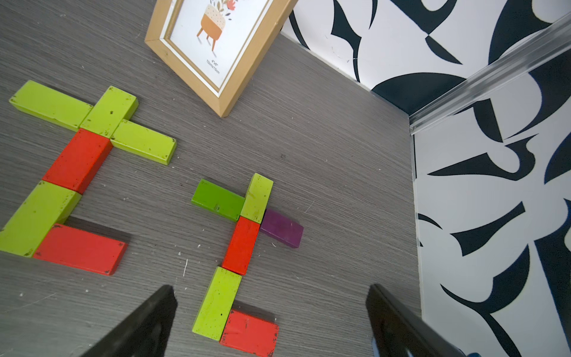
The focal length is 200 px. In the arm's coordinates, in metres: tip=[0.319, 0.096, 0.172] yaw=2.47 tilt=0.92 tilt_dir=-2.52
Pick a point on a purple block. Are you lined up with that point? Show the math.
Purple block: at (286, 231)
Going straight down, the gripper lands at: (231, 282)
Error right in the image ≈ 0.067 m
Error up in the image ≈ 0.057 m
Image right, in the arm's axes = (cos(yaw), sin(yaw)) = (cos(2.47), sin(2.47)) = (-0.783, 0.622)
Image up, in the arm's axes = (-sin(yaw), cos(yaw)) = (-0.622, -0.783)
Move = error right × image right + error up × image up = 0.067 × (-0.783, 0.622) + 0.057 × (-0.622, -0.783) = (-0.088, -0.003) m
Goal = tip + move = (0.319, 0.096) + (-0.088, -0.003) = (0.231, 0.093) m
Distance to move = √((-0.088)² + (-0.003)²) = 0.088 m
Lined up (within 0.02 m)? 0.088 ≥ 0.02, so no
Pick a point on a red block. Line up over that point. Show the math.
Red block: at (70, 247)
Going straight down, the gripper lands at: (231, 282)
Error right in the image ≈ -0.149 m
Error up in the image ≈ 0.027 m
Image right, in the arm's axes = (cos(yaw), sin(yaw)) = (cos(2.47), sin(2.47)) = (-0.783, 0.622)
Image up, in the arm's axes = (-sin(yaw), cos(yaw)) = (-0.622, -0.783)
Move = error right × image right + error up × image up = -0.149 × (-0.783, 0.622) + 0.027 × (-0.622, -0.783) = (0.100, -0.114) m
Goal = tip + move = (0.319, 0.096) + (0.100, -0.114) = (0.419, -0.018) m
Distance to move = √(0.100² + (-0.114)²) = 0.152 m
Lined up before moving (within 0.02 m)? 0.152 ≥ 0.02, so no
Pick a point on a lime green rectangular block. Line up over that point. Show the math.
Lime green rectangular block: at (116, 107)
Going straight down, the gripper lands at: (231, 282)
Error right in the image ≈ -0.151 m
Error up in the image ≈ 0.171 m
Image right, in the arm's axes = (cos(yaw), sin(yaw)) = (cos(2.47), sin(2.47)) = (-0.783, 0.622)
Image up, in the arm's axes = (-sin(yaw), cos(yaw)) = (-0.622, -0.783)
Move = error right × image right + error up × image up = -0.151 × (-0.783, 0.622) + 0.171 × (-0.622, -0.783) = (0.012, -0.228) m
Goal = tip + move = (0.319, 0.096) + (0.012, -0.228) = (0.331, -0.132) m
Distance to move = √(0.012² + (-0.228)²) = 0.228 m
Lined up before moving (within 0.02 m)? 0.228 ≥ 0.02, so no
